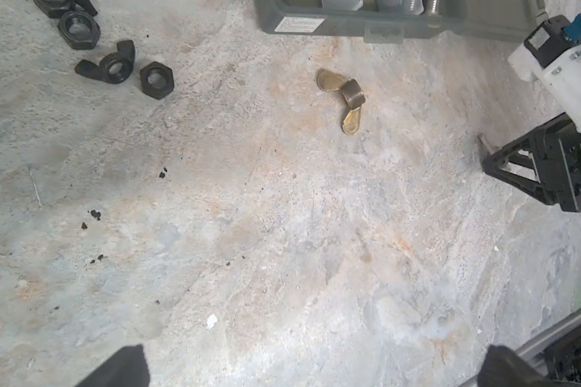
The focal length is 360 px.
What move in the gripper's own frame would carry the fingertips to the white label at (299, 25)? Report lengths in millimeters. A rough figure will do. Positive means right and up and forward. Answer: [-11, +45, +246]
